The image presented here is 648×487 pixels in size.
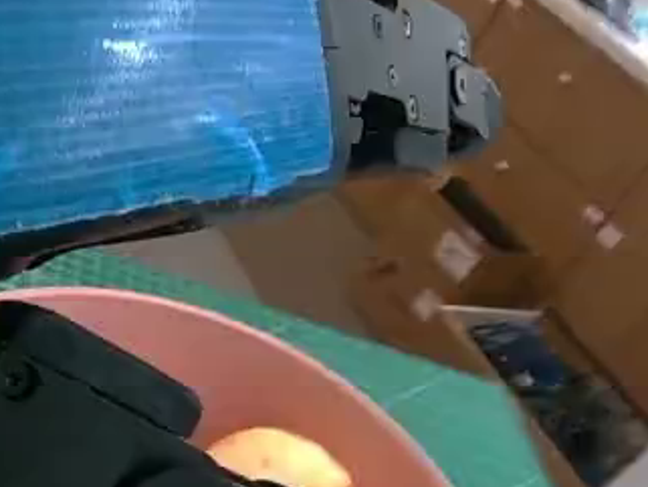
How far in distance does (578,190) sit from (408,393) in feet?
4.873

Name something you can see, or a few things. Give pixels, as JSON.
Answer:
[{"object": "roll", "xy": [287, 471]}]

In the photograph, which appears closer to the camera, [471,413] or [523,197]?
[471,413]

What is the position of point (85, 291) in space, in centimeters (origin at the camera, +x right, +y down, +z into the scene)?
(-7.2, 1.5, 24.2)

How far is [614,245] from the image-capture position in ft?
5.848

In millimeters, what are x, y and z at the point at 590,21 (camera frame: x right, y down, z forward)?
(626, -518, 1899)

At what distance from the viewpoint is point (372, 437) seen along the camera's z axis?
263 mm

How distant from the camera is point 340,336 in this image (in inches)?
19.78

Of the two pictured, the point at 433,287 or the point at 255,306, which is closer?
the point at 255,306

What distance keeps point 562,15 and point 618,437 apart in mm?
998

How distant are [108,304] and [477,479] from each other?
27.9 cm

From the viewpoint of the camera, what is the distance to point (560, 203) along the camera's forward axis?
6.177ft

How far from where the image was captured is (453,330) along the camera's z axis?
5.620ft

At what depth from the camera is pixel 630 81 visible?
1.799 meters

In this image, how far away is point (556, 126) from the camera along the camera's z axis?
1914 mm

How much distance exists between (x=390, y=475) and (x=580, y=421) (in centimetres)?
148.1

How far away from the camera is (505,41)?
2.039m

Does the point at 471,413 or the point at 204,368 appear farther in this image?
the point at 471,413
